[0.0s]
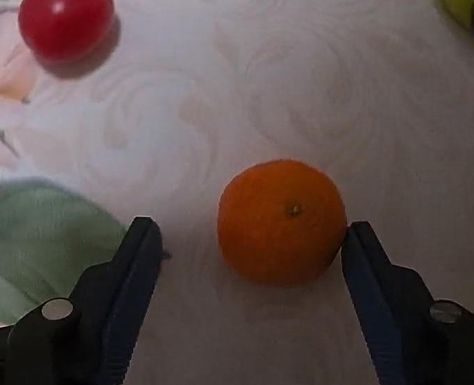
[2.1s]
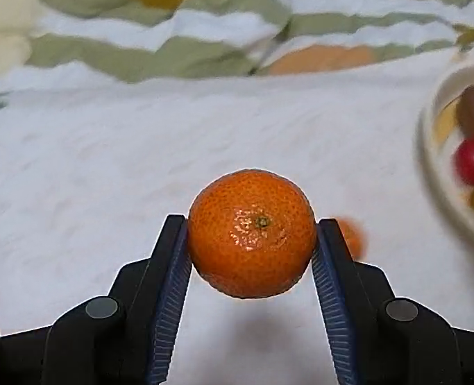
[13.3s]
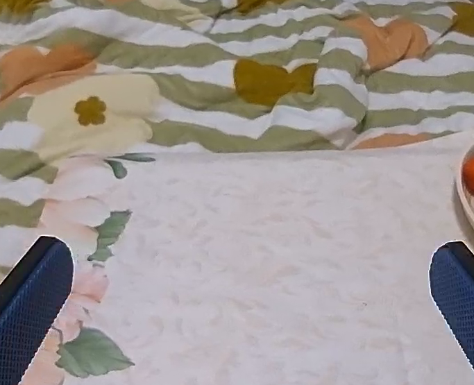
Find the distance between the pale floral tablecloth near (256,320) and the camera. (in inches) 14.3
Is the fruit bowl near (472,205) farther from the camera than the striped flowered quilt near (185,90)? No
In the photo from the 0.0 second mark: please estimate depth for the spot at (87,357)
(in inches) 2.9
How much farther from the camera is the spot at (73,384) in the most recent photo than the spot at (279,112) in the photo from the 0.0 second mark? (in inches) 7.2
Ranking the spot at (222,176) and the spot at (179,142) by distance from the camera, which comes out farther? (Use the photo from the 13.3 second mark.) spot at (179,142)
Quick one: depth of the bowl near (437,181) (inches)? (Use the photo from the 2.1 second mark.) 11.2
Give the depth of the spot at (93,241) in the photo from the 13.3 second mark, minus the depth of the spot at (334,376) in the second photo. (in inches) 6.9
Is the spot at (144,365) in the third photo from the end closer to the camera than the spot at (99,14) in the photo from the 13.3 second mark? Yes
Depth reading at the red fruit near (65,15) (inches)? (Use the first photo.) 4.6
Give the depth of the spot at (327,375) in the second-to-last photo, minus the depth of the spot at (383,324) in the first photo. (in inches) 6.5
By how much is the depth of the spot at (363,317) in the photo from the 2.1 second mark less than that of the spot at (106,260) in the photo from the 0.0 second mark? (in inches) 2.0
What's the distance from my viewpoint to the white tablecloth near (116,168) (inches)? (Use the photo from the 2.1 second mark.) 11.9
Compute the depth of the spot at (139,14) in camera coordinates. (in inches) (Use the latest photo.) 38.0
